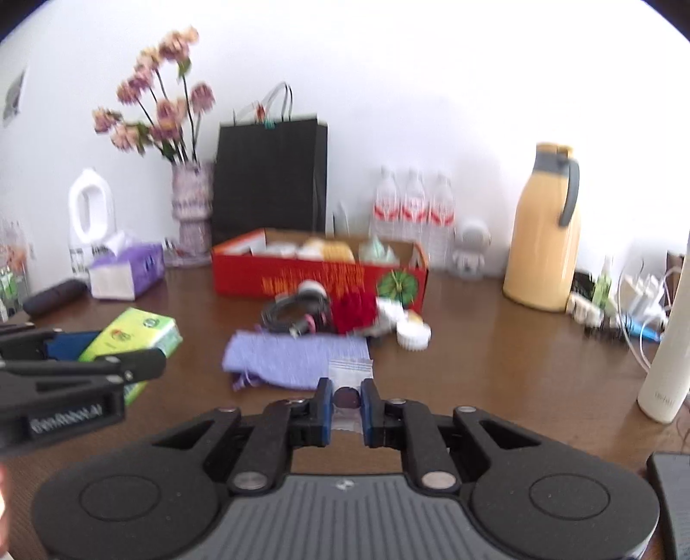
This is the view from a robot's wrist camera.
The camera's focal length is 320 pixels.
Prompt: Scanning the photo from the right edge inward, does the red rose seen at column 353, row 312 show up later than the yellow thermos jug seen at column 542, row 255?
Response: yes

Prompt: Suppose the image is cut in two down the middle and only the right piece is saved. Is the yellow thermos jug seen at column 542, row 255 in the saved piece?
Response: yes

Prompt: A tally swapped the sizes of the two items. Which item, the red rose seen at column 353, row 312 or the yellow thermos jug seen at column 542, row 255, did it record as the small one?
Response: the yellow thermos jug

